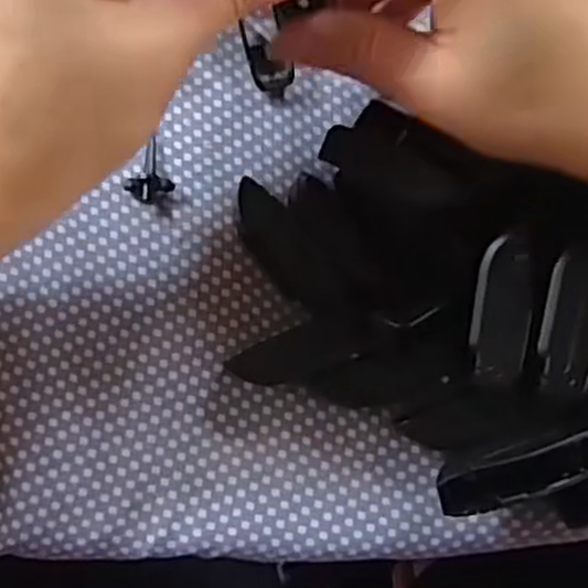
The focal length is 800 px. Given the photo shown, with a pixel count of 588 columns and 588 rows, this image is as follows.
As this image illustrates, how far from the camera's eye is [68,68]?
19.6 centimetres

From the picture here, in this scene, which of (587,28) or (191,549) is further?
(191,549)

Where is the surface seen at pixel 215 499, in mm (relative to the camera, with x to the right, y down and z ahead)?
(-28, 73, 281)

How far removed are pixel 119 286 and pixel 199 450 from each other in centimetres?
6.6

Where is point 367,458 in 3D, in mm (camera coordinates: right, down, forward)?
(26, 59, 288)

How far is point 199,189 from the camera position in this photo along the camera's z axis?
29.2 cm

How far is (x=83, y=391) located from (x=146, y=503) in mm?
46

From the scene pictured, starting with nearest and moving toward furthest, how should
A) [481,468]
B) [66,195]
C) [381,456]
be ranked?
[66,195], [481,468], [381,456]

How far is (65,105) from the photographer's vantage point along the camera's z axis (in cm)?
19.9

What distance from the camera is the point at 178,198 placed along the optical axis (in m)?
0.290

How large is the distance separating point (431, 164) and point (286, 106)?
2.39 inches

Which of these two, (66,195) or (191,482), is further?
(191,482)

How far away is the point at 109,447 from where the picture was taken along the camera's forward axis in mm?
279

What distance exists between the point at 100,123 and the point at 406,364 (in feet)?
0.466

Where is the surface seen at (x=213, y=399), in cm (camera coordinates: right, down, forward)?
(-2.9, 3.8, 28.5)

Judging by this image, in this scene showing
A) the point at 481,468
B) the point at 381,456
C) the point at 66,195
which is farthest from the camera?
the point at 381,456

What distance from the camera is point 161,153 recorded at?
293 millimetres

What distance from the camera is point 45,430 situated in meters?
0.274

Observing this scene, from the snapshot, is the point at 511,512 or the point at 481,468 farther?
the point at 511,512

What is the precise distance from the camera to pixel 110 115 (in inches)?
8.15

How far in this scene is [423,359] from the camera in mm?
290

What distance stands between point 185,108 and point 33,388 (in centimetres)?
11.7

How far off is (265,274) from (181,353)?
0.042 m
